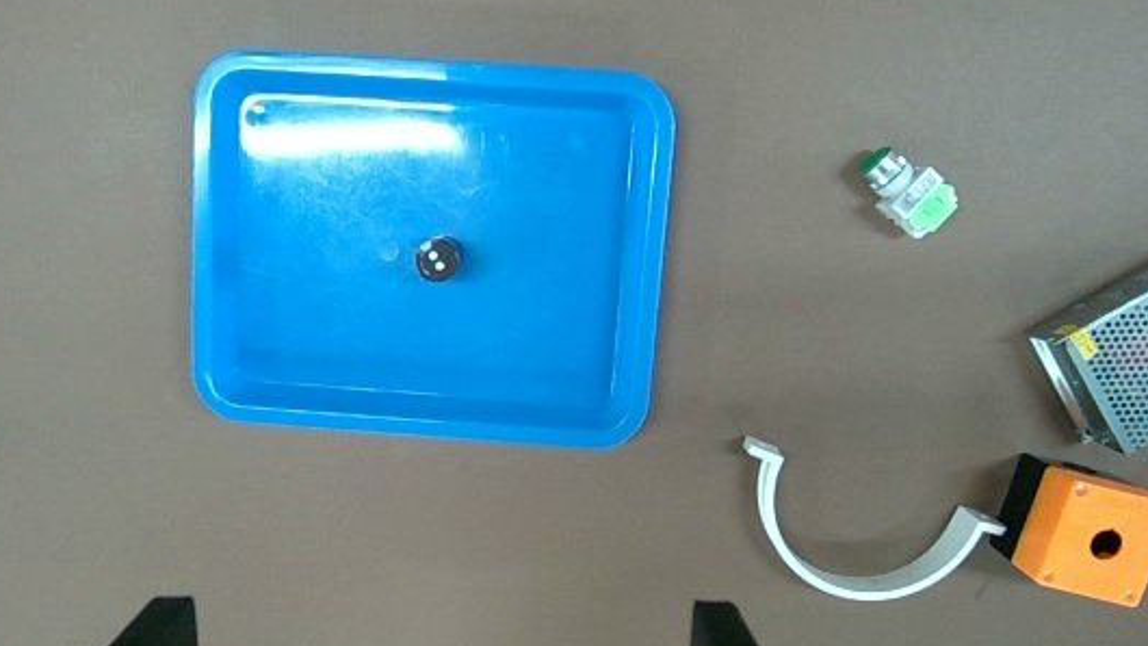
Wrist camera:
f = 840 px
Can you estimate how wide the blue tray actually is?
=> Something like 331 millimetres.
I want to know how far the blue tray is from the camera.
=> Around 609 millimetres.
